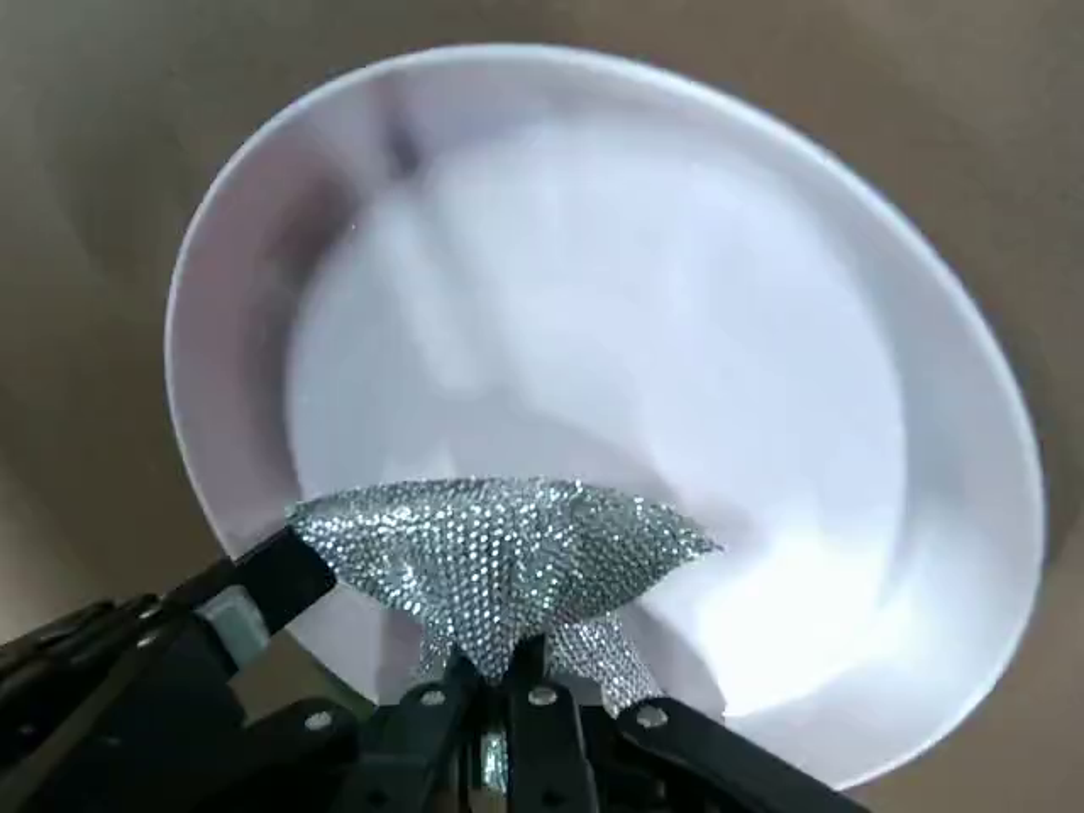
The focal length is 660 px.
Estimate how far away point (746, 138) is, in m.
0.098
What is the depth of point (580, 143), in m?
0.117
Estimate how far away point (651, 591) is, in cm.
16.5
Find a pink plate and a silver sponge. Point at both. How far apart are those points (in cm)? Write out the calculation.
Pink plate: pixel (676, 341), depth ≈ 13.1 cm
Silver sponge: pixel (493, 551), depth ≈ 12.3 cm
Gap across the image ≈ 5.4 cm
Depth gap = 13.1 - 12.3 = 0.8 cm
Straight-line distance = sqrt(gap across the image^2 + depth gap^2) = sqrt(5.4^2 + 0.8^2) = 5.5 cm
